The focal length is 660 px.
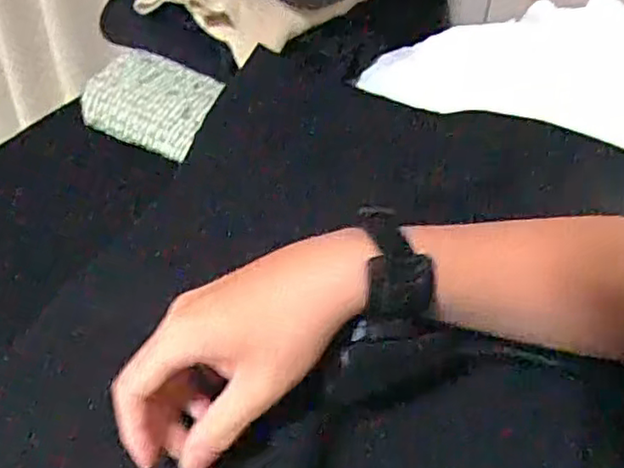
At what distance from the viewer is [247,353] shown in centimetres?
33.5

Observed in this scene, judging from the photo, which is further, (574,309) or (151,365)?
(574,309)

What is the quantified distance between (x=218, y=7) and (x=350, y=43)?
13.5cm

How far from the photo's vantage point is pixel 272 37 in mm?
589

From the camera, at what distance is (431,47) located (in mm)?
663

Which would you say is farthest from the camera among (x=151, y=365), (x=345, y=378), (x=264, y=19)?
(x=264, y=19)

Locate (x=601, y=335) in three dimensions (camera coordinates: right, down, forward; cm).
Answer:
(16.6, 5.8, 38.1)

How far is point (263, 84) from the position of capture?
0.609m

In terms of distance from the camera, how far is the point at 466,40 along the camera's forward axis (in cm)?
65.2

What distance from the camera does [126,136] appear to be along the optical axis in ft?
2.015

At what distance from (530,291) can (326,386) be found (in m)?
0.125

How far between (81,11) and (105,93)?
0.440 m

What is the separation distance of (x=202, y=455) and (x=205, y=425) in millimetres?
16

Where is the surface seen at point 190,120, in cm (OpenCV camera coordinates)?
(-11.2, -10.5, 60.0)

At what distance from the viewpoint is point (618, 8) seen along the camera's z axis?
0.645 metres

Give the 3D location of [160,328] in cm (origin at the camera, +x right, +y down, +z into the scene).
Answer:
(-7.7, 4.7, 33.8)

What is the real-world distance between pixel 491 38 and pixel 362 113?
18.1 centimetres

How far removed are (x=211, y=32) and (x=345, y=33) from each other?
13.0 centimetres

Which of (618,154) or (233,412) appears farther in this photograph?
(618,154)

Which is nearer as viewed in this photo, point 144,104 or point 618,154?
point 618,154

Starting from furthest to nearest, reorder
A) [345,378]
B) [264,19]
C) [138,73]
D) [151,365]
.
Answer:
[138,73] > [264,19] > [345,378] > [151,365]

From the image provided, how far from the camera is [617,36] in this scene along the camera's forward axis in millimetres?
674

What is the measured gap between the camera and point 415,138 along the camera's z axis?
565 millimetres
